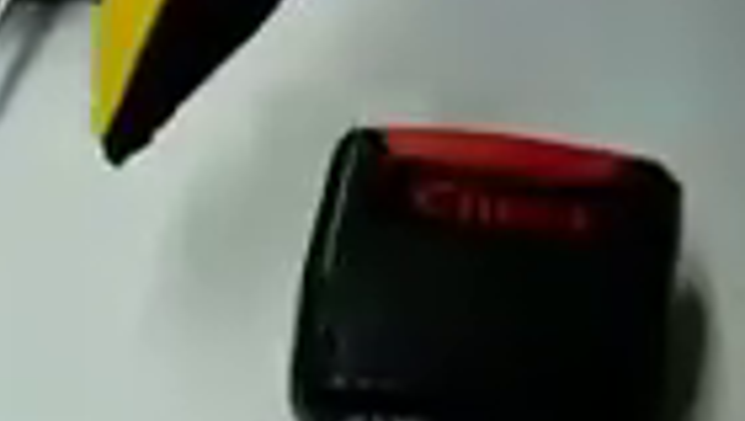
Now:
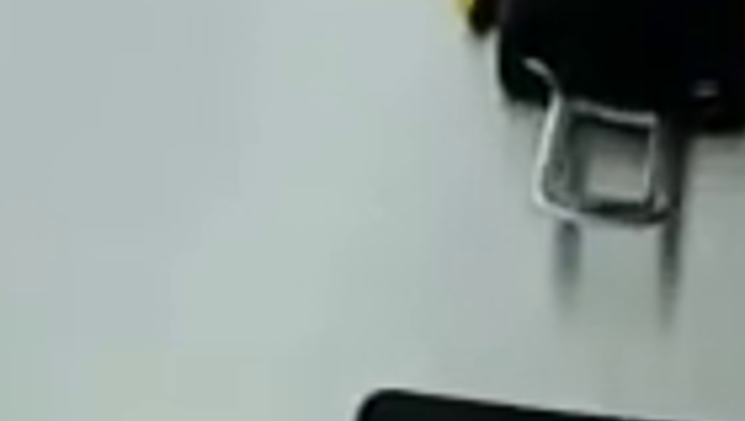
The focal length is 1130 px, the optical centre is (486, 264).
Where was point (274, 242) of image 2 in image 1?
out of view
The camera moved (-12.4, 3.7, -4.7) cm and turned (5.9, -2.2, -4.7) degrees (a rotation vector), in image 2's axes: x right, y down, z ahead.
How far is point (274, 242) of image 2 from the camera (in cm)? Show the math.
Match in image 1: out of view, so can't triangulate
Depth by eye ≈ 19.2 cm
